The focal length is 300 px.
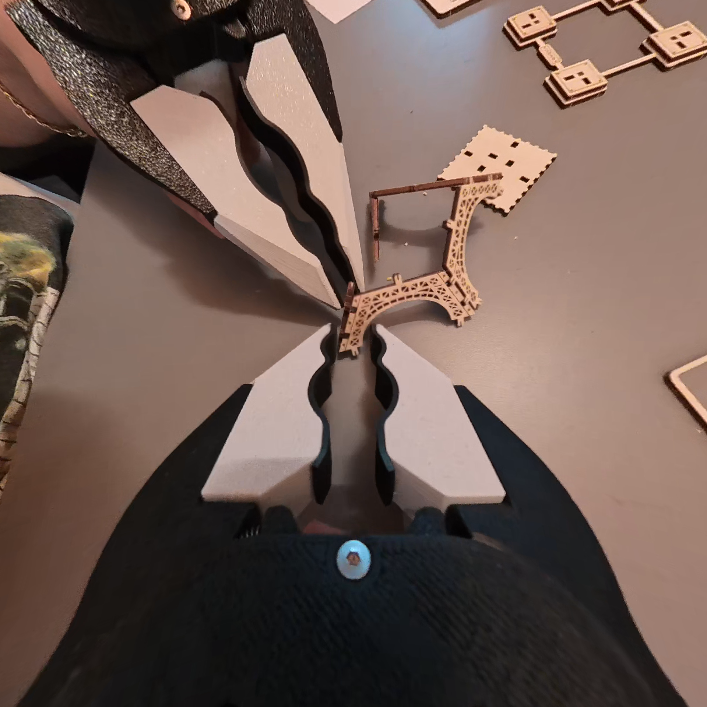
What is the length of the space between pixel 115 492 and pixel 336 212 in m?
0.177

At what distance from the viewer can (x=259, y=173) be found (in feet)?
0.652

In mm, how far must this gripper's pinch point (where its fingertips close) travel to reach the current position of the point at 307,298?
34

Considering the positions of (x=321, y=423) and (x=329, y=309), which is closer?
(x=321, y=423)

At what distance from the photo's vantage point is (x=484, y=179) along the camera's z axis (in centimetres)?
13.5

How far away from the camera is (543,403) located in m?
0.134

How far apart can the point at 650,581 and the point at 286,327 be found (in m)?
0.187

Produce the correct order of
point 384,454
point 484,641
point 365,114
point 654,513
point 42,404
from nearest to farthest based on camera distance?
point 484,641, point 384,454, point 654,513, point 42,404, point 365,114

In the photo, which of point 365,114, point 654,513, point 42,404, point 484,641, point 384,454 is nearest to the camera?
point 484,641

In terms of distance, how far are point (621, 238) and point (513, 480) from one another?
0.510ft

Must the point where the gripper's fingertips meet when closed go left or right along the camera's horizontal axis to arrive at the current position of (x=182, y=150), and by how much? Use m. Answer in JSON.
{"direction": "left", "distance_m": 0.061}

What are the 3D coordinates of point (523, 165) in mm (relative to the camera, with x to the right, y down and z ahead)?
(95, -105, 167)

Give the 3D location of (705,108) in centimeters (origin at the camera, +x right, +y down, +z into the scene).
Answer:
(19.2, -13.3, 16.2)

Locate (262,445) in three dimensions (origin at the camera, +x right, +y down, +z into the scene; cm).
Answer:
(-2.3, 2.3, 7.4)

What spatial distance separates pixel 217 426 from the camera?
0.079 metres

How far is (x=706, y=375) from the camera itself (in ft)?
0.416

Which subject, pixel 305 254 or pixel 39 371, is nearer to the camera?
pixel 305 254

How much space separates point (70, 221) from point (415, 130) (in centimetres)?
25.4

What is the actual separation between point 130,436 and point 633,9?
0.394 metres

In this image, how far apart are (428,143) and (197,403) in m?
0.207

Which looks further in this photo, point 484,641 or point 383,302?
point 383,302

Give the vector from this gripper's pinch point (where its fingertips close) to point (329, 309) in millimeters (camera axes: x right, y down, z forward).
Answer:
(-14, -10, 11)

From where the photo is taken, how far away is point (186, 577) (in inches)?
1.87

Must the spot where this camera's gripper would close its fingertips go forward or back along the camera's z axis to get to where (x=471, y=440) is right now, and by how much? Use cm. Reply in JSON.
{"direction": "back", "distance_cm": 7.7}

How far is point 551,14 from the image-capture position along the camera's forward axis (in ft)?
0.652

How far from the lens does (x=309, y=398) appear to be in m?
0.089

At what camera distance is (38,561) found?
0.148 m
